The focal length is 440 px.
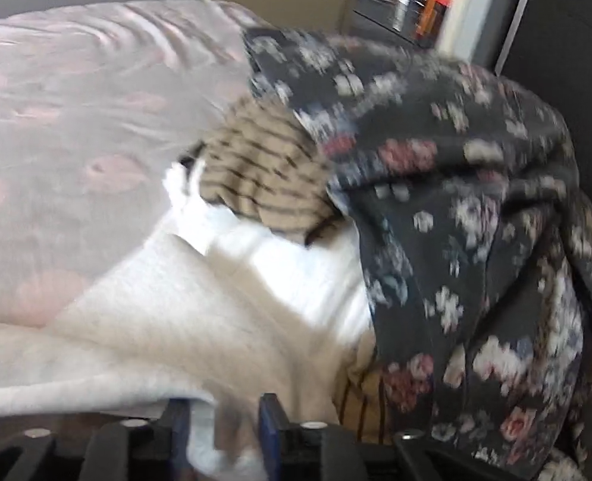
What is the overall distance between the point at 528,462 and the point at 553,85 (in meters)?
1.463

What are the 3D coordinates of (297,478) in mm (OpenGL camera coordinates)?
(2, -50, -85)

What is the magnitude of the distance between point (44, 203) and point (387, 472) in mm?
433

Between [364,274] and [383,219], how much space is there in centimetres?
2.9

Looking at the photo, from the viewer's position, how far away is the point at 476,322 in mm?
199

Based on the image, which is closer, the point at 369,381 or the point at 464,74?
the point at 369,381

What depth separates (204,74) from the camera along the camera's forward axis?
700 millimetres

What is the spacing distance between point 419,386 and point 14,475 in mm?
191

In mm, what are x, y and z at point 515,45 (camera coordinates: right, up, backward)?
(820, 725, -1374)

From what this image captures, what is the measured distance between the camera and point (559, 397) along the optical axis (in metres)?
0.208

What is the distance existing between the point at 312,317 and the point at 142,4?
1.134m

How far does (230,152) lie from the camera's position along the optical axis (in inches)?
11.57

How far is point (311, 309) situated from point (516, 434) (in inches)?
5.38

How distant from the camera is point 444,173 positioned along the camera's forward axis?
21.3 centimetres

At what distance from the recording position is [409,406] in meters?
0.208

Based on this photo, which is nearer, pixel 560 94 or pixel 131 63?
pixel 131 63

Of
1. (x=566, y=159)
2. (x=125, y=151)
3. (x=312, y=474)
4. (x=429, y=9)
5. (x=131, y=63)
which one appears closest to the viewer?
(x=312, y=474)

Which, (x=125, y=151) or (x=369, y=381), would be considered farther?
(x=125, y=151)

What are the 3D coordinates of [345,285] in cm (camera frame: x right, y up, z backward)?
(2.6, -2.3, -23.0)

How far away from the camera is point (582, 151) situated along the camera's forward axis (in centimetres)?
122.0

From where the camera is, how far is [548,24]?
3.984ft

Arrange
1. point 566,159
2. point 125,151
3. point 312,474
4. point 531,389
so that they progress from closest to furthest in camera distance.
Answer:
point 312,474, point 531,389, point 566,159, point 125,151

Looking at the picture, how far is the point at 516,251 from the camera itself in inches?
7.98
